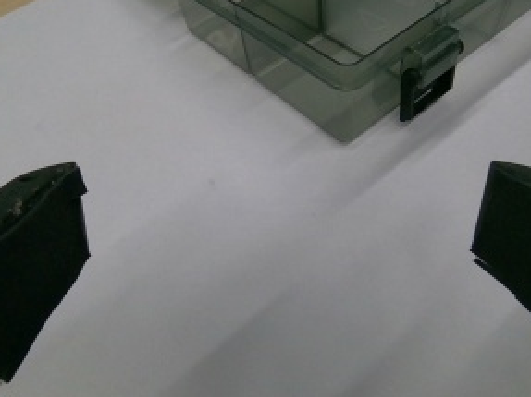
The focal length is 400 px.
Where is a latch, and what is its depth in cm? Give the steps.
Location: (430, 60)
Opposite edges: (415, 115), (441, 28)
Size in the image = sqrt((441 - 415)^2 + (115 - 28)^2) = 91 px
Physical size ≈ 3.4 cm
Distance from the camera = focal length * physical size / size in the image = 400 * 3.4 / 91 = 14.9 cm
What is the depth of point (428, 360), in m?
0.115
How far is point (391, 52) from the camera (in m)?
0.137
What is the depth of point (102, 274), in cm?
14.9
